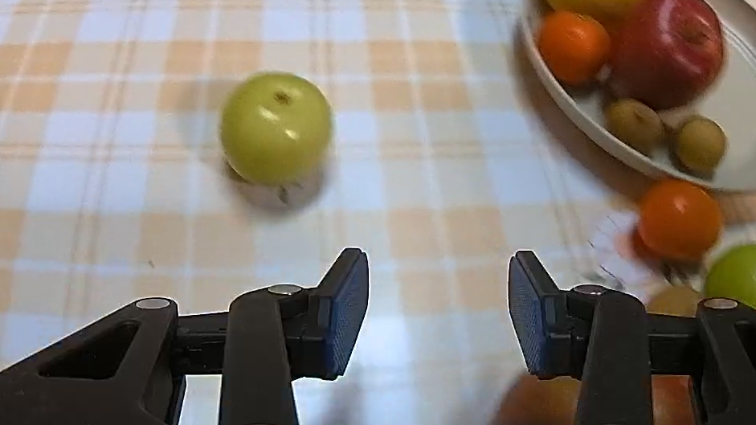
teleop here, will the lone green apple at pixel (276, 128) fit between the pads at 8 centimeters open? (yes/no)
Yes.
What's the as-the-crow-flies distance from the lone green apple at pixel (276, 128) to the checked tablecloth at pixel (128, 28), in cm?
Approximately 13.8 centimeters.
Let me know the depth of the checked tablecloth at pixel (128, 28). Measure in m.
Approximately 0.295 meters.
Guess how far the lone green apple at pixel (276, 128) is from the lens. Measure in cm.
Approximately 22.6 centimeters.
